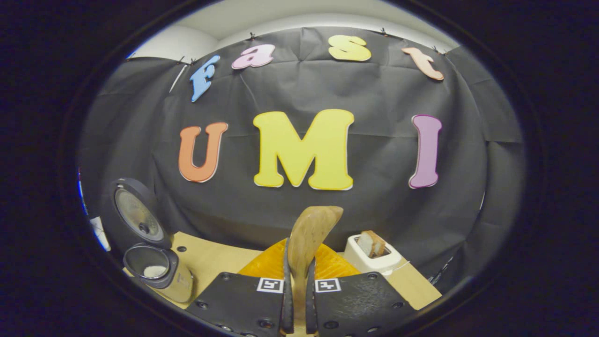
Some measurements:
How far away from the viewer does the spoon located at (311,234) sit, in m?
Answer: 0.096m
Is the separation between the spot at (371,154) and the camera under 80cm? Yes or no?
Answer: Yes
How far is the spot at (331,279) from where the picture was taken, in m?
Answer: 0.066m
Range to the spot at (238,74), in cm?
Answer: 53.2cm
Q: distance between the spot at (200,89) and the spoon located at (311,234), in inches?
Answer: 38.8in
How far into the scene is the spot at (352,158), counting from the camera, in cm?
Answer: 48.3cm
